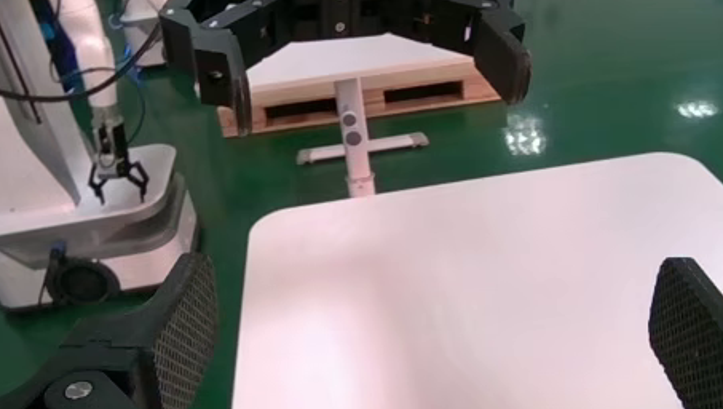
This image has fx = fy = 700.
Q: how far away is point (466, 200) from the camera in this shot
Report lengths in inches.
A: I'd say 32.8 inches.
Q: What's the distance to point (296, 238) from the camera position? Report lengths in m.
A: Estimated at 0.790 metres.
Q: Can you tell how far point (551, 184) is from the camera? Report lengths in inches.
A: 33.6 inches, roughly.
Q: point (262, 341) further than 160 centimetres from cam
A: No
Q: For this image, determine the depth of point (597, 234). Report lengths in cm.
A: 75.5 centimetres.
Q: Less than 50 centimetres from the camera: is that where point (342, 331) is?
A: No
